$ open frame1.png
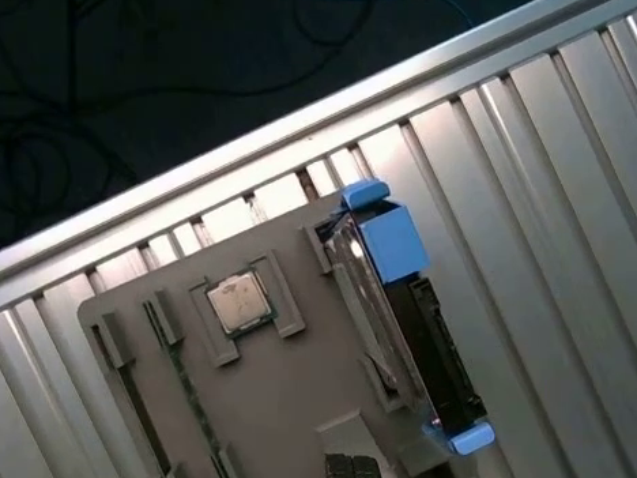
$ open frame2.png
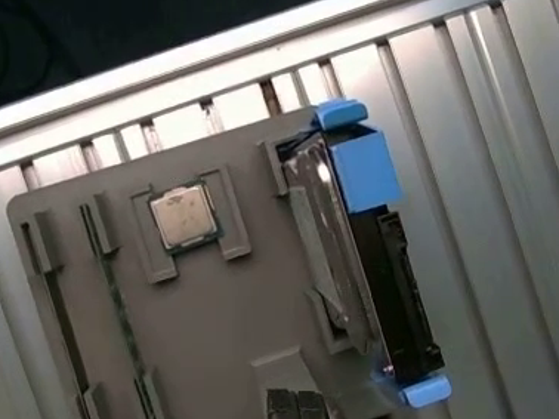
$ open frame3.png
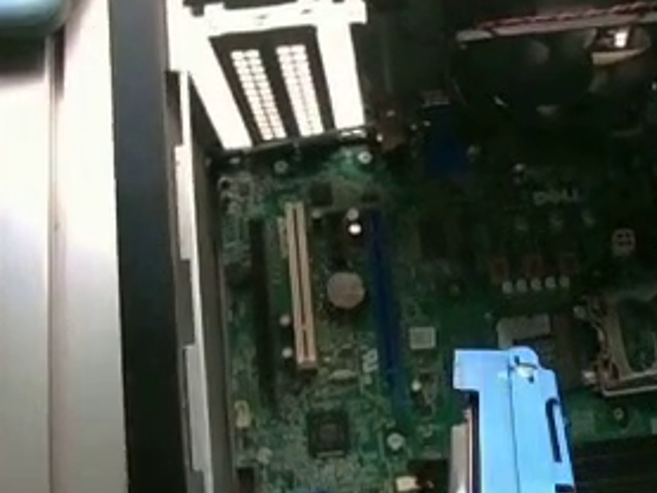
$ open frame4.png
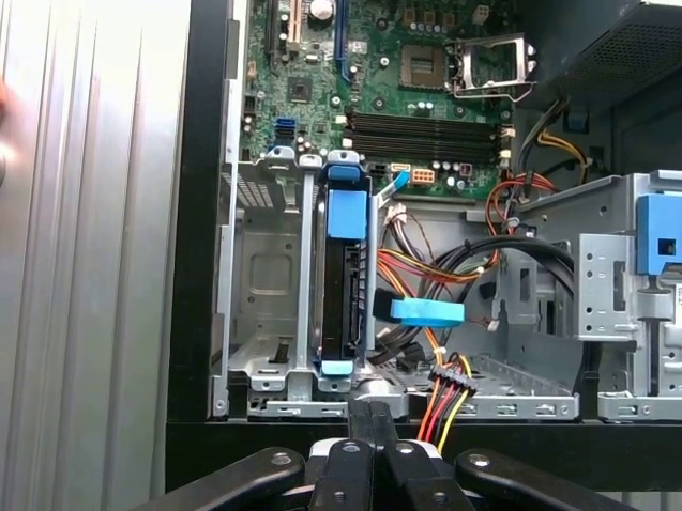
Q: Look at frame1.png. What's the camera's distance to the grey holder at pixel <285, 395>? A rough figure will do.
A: 36 cm
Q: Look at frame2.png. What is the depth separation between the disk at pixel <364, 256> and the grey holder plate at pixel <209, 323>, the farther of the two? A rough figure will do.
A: 14 cm
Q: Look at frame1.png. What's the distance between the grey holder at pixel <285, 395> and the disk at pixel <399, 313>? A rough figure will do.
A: 17 cm
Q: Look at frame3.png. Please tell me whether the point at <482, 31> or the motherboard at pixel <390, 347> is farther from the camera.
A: the motherboard at pixel <390, 347>
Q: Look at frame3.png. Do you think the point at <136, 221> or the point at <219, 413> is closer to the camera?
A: the point at <136, 221>
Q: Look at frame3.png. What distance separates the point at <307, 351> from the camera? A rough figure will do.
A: 47 cm
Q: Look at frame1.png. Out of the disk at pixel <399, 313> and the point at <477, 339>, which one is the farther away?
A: the point at <477, 339>
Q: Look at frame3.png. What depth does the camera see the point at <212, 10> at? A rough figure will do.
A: 41 cm
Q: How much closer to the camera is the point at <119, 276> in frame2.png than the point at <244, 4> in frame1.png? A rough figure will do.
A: 87 cm
